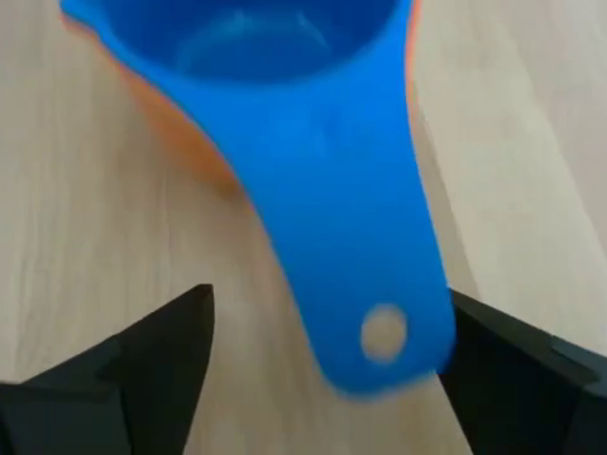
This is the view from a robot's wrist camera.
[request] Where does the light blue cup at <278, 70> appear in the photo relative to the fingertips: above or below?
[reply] The light blue cup at <278, 70> appears above the fingertips in the photo.
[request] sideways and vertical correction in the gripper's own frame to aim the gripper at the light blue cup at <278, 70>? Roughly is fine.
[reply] Move the gripper 1 centimeter left and 6 centimeters up.
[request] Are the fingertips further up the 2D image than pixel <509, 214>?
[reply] No.
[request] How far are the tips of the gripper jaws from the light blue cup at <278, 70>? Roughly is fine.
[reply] The gap is 8 centimeters.
